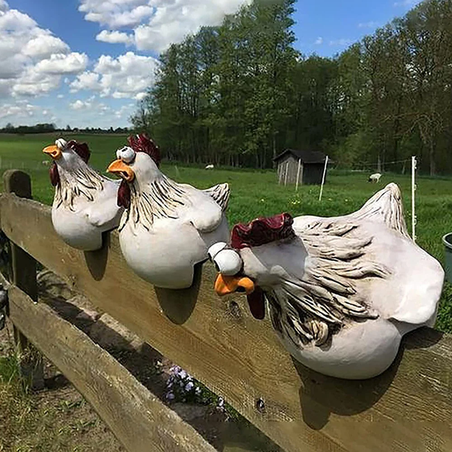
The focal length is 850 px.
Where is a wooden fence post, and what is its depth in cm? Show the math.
Pixel: (25, 283)
Endpoints: (16, 169), (34, 388)
Apparent size = √((34 - 16)² + (388 - 169)²) = 220 px
Physical size ≈ 115.2 cm
Distance from the camera = focal length × physical size / apparent size = 850 × 115.2 / 220 = 445.1 cm
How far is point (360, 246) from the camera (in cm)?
209.2
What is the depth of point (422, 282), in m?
2.04
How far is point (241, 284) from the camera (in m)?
2.01
